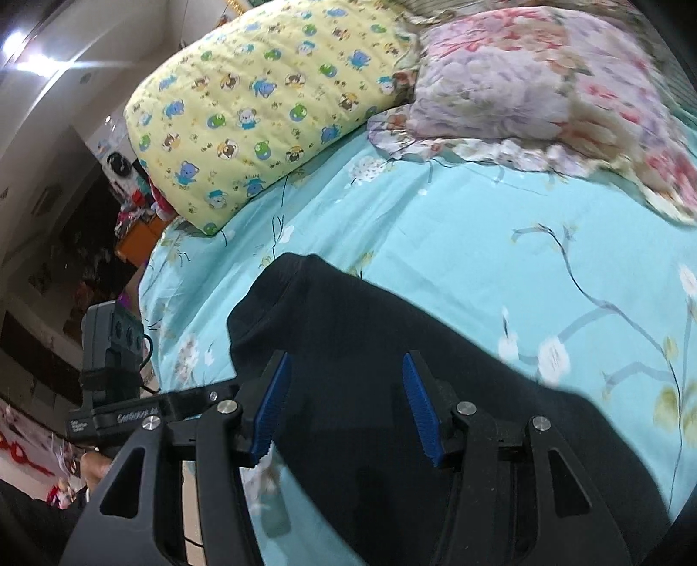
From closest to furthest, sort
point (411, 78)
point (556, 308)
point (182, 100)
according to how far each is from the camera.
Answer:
point (556, 308) < point (182, 100) < point (411, 78)

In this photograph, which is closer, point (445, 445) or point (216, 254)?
point (445, 445)

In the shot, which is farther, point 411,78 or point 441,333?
point 411,78

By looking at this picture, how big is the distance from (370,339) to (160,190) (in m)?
0.35

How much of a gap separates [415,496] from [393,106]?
47.2 cm

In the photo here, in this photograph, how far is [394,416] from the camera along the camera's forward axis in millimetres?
160

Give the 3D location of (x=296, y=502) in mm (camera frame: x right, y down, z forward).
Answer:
(-38, 160, 150)

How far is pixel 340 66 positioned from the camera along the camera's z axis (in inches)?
11.80

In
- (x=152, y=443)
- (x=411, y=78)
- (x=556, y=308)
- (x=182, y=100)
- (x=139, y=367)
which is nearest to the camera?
(x=152, y=443)

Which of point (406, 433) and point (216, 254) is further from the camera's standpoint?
point (216, 254)

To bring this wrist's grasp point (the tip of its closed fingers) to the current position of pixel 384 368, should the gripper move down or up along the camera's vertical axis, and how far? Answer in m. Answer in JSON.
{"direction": "down", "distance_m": 0.020}

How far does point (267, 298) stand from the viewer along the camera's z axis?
9.06 inches

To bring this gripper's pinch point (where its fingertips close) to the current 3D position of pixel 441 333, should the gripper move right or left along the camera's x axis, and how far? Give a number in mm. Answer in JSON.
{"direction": "right", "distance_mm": 63}

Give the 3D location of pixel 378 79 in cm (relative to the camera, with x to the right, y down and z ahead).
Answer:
(4.8, -31.7, 31.4)

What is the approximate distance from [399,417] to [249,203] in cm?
35.7

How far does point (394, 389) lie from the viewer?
6.71 inches

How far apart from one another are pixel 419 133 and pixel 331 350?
0.30 meters

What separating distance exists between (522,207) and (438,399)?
207mm

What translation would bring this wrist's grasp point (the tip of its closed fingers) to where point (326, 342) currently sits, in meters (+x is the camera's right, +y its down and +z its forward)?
(-0.016, 0.005, 0.074)

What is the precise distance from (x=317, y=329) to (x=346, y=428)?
7.9 centimetres

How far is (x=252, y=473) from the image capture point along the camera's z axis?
0.582ft

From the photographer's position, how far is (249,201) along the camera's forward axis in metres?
0.38

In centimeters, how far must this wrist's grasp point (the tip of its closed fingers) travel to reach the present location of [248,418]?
6.6

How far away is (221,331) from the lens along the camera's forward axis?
30.2cm

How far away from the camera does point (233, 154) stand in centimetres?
31.5

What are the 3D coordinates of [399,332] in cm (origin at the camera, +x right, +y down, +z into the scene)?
(3.8, 3.2, 18.8)

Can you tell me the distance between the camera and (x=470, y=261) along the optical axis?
0.20 m
